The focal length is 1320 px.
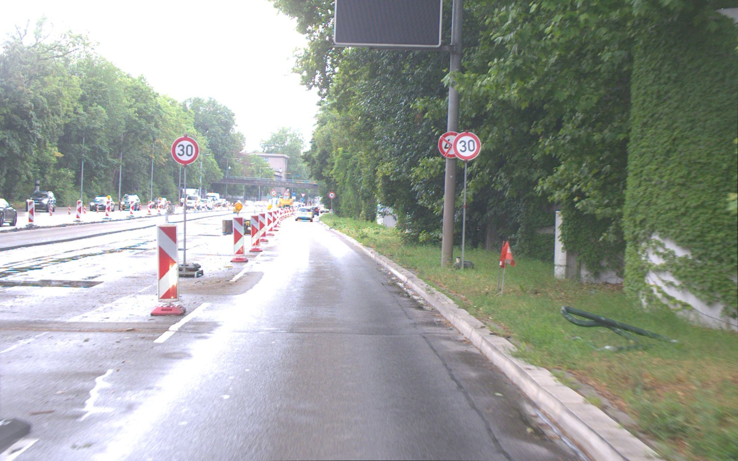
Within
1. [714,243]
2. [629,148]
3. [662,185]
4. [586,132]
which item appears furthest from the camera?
[586,132]

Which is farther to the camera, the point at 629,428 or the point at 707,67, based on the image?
the point at 707,67

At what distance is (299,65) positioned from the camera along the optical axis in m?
50.5

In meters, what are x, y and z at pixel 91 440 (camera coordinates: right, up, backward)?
(-1.77, -1.37, -8.47)

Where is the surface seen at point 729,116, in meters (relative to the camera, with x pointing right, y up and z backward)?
(4.83, 1.44, -17.55)

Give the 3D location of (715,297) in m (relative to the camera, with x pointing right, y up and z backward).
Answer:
(4.66, -0.96, -17.62)

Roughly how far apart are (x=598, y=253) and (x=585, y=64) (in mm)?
4974

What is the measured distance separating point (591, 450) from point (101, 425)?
334 cm

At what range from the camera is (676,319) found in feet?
53.9

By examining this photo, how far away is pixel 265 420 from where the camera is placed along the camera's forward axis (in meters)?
9.32

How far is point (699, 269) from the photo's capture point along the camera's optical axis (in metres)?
17.9

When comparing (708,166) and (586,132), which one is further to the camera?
(586,132)

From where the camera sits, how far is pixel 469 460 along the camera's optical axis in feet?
26.3

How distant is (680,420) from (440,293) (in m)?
13.1

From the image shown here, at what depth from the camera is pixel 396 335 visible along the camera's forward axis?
16.1 m

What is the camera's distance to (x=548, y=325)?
15583mm

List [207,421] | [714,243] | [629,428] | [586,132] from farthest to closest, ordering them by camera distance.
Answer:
1. [586,132]
2. [714,243]
3. [207,421]
4. [629,428]

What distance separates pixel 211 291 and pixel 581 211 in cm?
778

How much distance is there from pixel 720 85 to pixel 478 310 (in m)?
4.41

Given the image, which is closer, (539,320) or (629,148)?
(539,320)

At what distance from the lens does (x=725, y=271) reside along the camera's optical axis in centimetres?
1750

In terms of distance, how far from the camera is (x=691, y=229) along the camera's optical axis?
1800 centimetres

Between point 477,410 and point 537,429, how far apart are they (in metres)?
0.76
